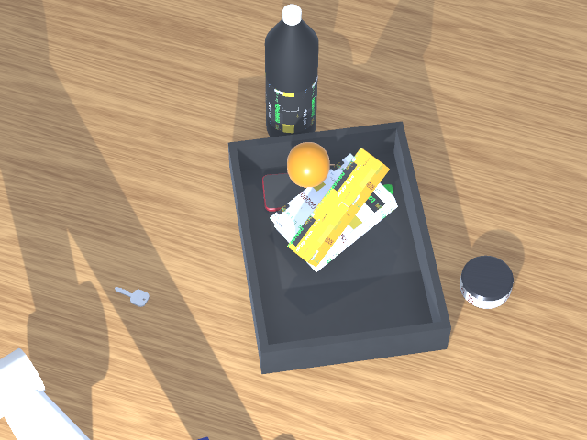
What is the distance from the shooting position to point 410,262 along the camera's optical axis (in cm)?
238.3

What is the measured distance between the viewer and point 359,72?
259.4cm

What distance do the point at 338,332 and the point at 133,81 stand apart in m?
0.623

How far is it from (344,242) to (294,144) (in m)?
0.202

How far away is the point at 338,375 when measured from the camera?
227.7 cm

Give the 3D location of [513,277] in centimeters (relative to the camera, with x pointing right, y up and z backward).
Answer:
(35.8, -9.3, -233.7)

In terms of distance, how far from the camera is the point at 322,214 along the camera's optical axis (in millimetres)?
2301

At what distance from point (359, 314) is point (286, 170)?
305mm

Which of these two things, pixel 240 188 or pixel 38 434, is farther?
pixel 240 188

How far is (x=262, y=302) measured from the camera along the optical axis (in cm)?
234.2

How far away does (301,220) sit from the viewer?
237.4cm

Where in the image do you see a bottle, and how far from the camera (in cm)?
(291,75), 233.6 cm

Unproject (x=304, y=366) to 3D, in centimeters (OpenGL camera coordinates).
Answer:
(1.7, -23.2, -227.5)

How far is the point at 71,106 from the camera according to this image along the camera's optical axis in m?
2.550

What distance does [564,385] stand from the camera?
227.0cm

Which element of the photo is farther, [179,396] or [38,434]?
[179,396]

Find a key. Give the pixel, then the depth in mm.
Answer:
(135, 296), 2345 mm

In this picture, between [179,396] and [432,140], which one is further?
[432,140]

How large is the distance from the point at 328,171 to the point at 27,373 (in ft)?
2.252
